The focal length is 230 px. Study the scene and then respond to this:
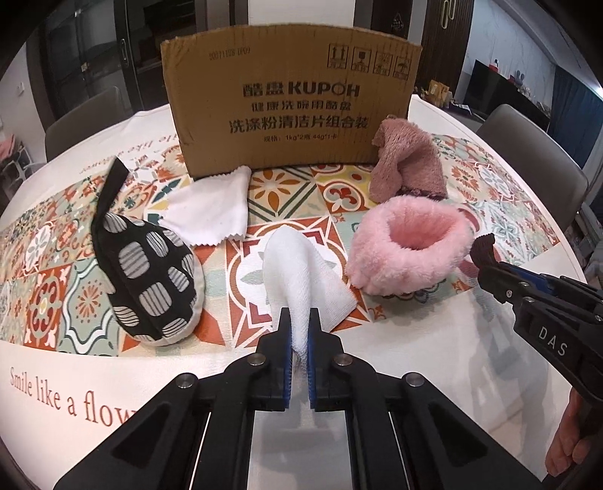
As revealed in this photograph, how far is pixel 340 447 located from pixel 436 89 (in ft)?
8.886

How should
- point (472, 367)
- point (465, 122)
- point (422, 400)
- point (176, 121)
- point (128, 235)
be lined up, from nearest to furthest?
point (422, 400) < point (128, 235) < point (472, 367) < point (176, 121) < point (465, 122)

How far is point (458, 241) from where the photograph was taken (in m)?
0.120

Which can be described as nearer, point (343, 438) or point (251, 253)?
point (343, 438)

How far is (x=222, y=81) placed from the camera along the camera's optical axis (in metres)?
0.142

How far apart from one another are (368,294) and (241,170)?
0.544ft

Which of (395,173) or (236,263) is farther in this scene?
(395,173)

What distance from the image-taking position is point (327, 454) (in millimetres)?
96

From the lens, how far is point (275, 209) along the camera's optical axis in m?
0.199

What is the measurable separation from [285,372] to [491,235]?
0.177 metres

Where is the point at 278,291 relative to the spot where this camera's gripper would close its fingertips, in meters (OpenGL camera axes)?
(-0.012, 0.013, -0.009)

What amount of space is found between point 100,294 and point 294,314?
0.172 m

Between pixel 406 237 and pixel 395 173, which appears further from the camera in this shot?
pixel 395 173

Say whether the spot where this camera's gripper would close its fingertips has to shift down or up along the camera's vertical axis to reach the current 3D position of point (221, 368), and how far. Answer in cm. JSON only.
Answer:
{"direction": "down", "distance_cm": 3.3}

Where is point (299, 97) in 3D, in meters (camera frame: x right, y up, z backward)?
(0.000, 0.138, -0.168)

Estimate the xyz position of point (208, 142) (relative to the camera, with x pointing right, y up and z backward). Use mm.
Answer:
(-85, 107, -188)

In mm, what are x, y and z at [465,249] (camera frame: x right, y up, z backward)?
(106, 4, -120)

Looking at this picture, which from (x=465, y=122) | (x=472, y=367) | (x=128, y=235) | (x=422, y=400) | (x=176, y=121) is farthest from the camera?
(x=465, y=122)

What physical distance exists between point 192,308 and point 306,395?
8.6cm

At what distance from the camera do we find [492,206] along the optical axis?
0.227m

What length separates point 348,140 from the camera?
0.214 meters

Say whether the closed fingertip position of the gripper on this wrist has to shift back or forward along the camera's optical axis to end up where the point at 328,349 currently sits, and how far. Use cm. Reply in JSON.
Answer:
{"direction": "back", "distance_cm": 4.5}

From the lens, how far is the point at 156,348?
4.96 inches

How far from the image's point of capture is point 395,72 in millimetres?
149

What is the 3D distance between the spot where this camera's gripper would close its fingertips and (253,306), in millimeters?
34

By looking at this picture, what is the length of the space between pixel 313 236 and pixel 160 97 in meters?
3.523

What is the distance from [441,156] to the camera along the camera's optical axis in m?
0.287
